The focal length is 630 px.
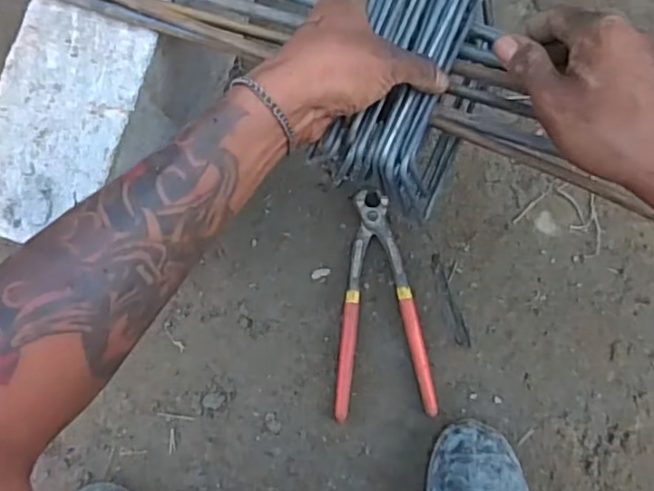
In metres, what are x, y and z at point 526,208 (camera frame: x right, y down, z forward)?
(0.197, -0.037, 0.614)

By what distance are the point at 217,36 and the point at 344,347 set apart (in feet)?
1.016

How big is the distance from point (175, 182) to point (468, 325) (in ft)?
1.277

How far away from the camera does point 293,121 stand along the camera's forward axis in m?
0.332

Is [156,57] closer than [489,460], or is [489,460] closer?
[156,57]

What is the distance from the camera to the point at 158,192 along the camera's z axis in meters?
0.295

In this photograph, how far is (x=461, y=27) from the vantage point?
1.318 ft

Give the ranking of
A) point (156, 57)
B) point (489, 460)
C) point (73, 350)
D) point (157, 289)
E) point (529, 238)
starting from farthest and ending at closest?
point (529, 238) → point (489, 460) → point (156, 57) → point (157, 289) → point (73, 350)

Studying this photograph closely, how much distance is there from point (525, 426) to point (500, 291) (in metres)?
0.130

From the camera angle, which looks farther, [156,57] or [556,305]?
[556,305]

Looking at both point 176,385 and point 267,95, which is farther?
point 176,385

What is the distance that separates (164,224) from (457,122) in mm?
215

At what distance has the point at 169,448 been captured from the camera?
617 millimetres

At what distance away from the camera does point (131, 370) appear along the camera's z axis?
0.630m

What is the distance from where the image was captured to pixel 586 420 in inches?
23.23

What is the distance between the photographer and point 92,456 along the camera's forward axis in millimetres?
618

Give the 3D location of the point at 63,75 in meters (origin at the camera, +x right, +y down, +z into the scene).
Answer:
(-0.190, -0.122, 0.457)

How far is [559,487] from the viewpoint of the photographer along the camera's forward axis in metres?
0.589

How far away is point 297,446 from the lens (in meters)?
0.609

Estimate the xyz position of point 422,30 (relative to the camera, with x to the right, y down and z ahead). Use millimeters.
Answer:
(61, -138, 401)

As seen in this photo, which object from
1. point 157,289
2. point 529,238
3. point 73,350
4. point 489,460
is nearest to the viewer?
point 73,350

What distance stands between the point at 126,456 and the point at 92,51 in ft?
1.254

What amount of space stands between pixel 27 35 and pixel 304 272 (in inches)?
12.34
